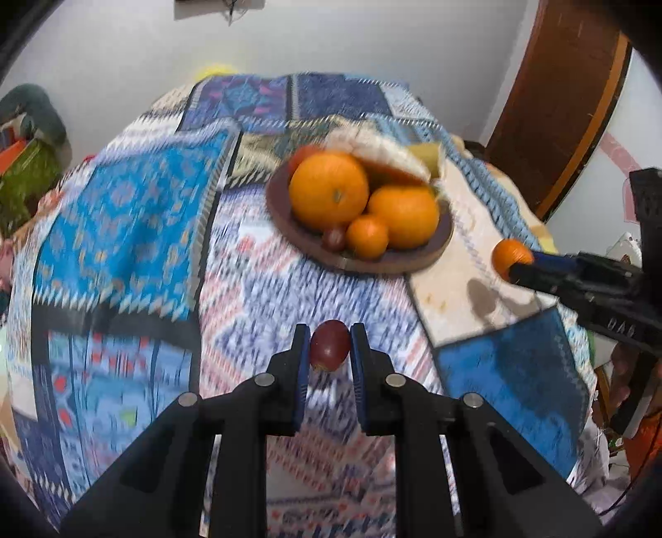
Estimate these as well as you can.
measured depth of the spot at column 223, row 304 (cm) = 17.7
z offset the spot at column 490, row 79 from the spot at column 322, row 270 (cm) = 105.9
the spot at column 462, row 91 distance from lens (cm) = 134.0
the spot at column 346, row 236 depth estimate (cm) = 19.8
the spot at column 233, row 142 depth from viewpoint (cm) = 30.3
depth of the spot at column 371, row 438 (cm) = 13.2
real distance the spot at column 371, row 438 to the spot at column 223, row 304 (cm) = 13.9
